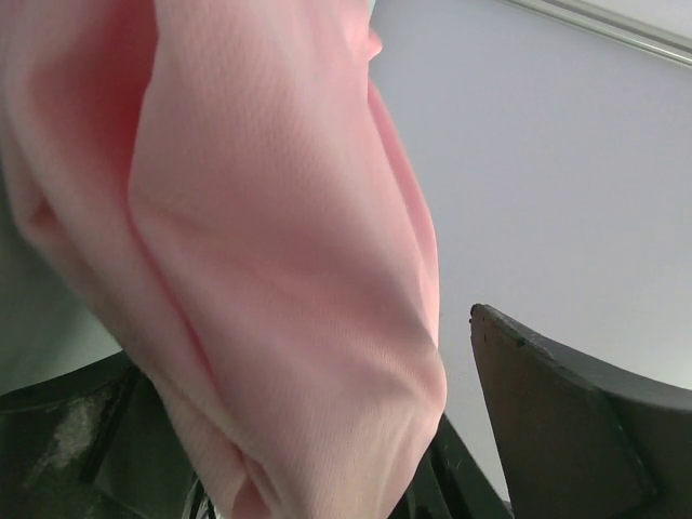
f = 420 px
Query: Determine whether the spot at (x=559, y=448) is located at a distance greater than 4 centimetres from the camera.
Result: yes
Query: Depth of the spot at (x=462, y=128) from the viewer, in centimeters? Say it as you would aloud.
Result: seventy-six centimetres
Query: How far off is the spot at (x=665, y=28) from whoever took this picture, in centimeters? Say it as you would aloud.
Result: seventy-one centimetres
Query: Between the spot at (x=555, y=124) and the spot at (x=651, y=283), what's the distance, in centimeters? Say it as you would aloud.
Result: thirty-five centimetres
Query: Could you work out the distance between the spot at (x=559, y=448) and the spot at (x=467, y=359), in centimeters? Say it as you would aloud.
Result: seventy-six centimetres
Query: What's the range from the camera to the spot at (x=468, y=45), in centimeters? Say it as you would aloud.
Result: seventy-four centimetres
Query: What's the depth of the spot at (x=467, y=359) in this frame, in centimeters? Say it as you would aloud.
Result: eighty-one centimetres
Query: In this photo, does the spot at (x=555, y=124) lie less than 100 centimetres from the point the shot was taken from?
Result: yes
